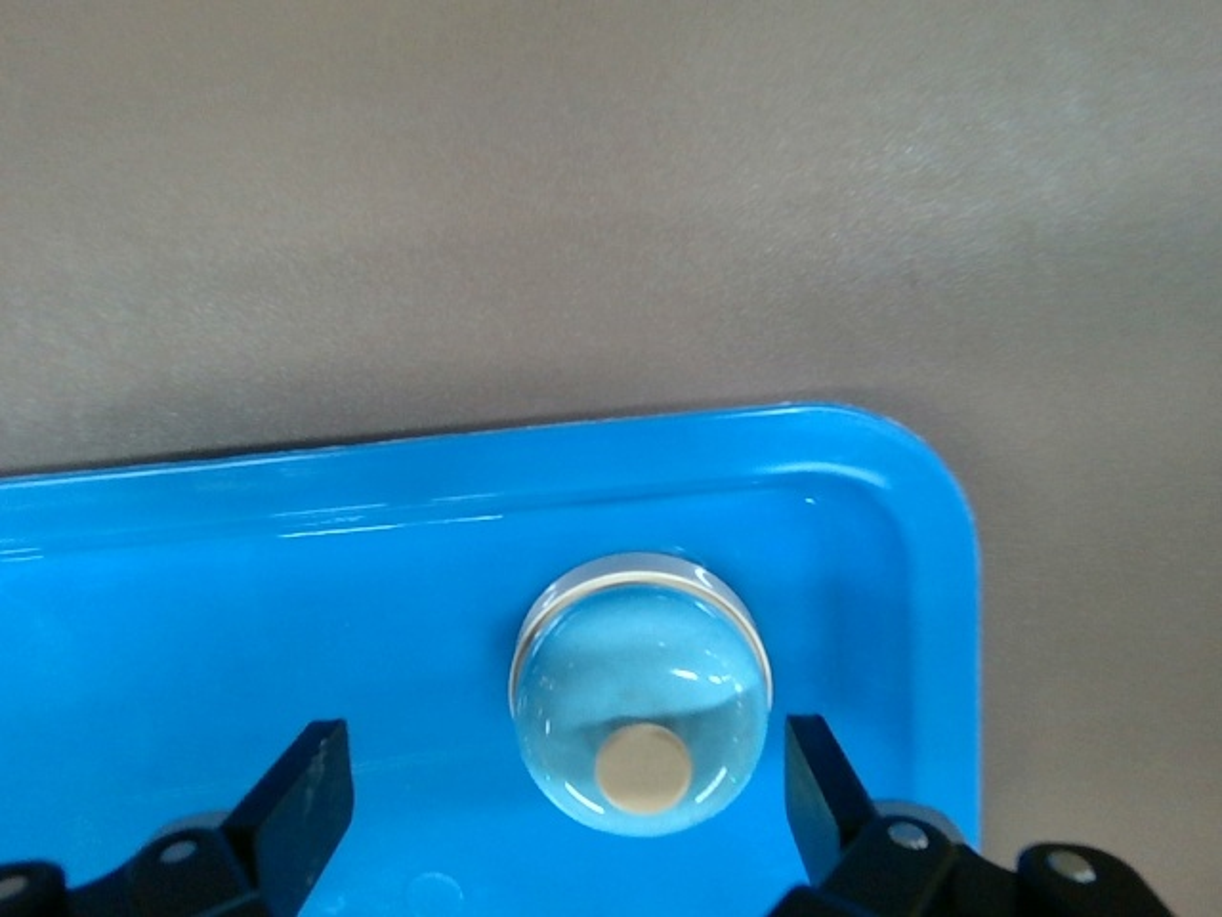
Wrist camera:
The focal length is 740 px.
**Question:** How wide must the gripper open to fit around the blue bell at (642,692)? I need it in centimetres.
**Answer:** My estimate is 6.0 centimetres.

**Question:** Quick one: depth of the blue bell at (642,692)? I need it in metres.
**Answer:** Its depth is about 0.153 metres.

